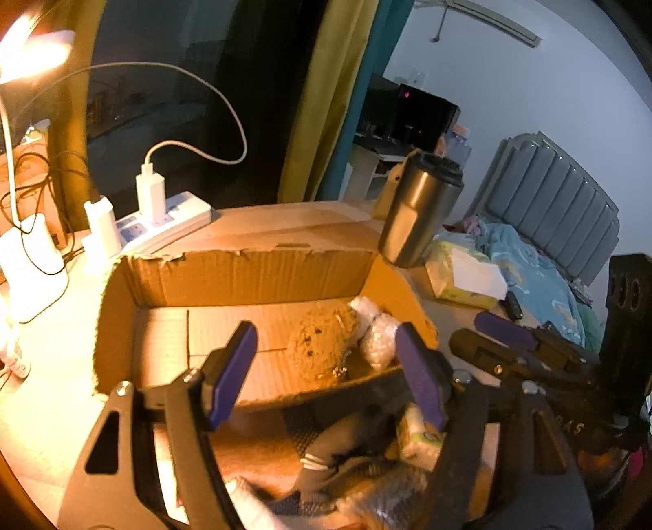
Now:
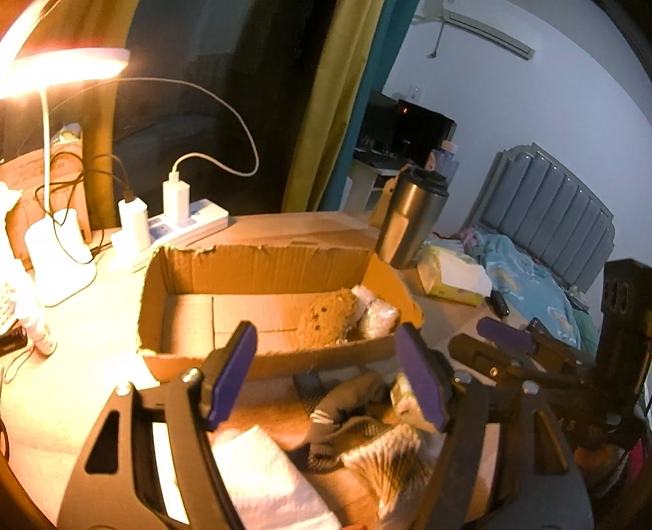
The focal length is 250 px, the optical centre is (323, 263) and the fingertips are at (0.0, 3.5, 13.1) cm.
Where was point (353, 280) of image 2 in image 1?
[355, 283]
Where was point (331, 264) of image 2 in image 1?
[327, 268]
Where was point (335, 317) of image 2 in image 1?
[332, 341]
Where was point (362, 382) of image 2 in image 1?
[362, 420]
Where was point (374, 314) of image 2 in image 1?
[379, 332]
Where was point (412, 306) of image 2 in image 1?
[425, 323]
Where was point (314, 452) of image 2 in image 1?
[305, 501]
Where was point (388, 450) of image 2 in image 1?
[391, 497]
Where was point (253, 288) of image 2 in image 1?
[235, 298]
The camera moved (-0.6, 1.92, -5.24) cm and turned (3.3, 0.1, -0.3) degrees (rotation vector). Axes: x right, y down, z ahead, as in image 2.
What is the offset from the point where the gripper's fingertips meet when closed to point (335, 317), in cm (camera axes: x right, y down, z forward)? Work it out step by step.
Same point in image 1: (332, 341)
Lens distortion: small
Corrected for the turn = (332, 341) rotated by (-3.3, -0.1, 0.3) degrees = (331, 357)
Parallax in y = 357 - 317 = 40 px
Pixels from centre = 357 - 263 = 94 px
Depth = (focal length * move down - pixels from centre * move ahead) / parallax = (250 * 1.92 - 94 * (-5.24)) / 40 = (480 - (-492.56)) / 40 = 972.56 / 40 = 24.3 cm
Right of the camera: about 1.2 cm
Down from the camera: about 5.4 cm
Offset = (right, down, depth) - fingertips = (1.2, 5.4, 24.3) - (0.0, 3.5, 13.1) = (1.2, 1.9, 11.2) cm
Would the fingertips close on that exact spot? no
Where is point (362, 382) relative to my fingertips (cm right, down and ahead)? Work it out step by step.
Same point in image 1: (362, 420)
Lens distortion: too large to triangulate
Estimated depth: about 19.8 cm
Right of the camera: about 3.4 cm
Down from the camera: about 10.4 cm
Offset = (right, down, depth) - fingertips = (3.4, 10.4, 19.8) - (0.0, 3.5, 13.1) = (3.4, 6.9, 6.7) cm
Would the fingertips close on that exact spot? no
